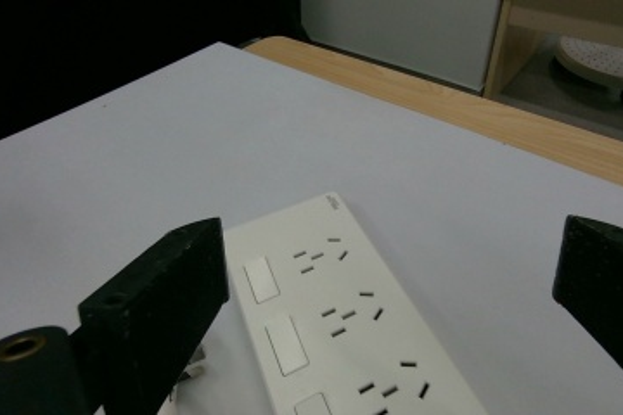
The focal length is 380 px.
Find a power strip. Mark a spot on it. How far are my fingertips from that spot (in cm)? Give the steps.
Where the fingertips would meet: pixel (387, 229), depth ≈ 11.2 cm
Power strip: pixel (338, 320), depth ≈ 19.9 cm
Forward = object depth - fingertip depth = 19.9 - 11.2 = 8.7 cm
Right of the fingertips ≈ -1.9 cm
Down from the fingertips ≈ 5.4 cm
Straight-line distance = √(forward² + right² + down²) = √(8.7² + (-1.9)² + 5.4²) = 10.4 cm
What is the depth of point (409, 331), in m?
0.194
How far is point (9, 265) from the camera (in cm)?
26.4
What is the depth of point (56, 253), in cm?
27.0
